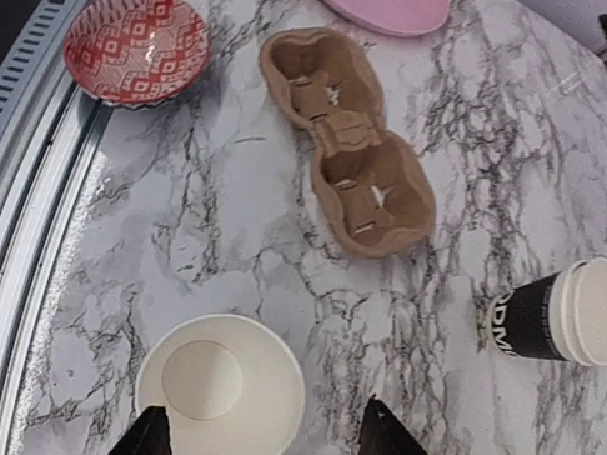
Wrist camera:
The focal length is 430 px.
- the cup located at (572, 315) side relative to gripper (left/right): right
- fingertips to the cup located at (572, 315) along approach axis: 133 millimetres
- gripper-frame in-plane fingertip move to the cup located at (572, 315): 232 millimetres to the right and 95 millimetres down
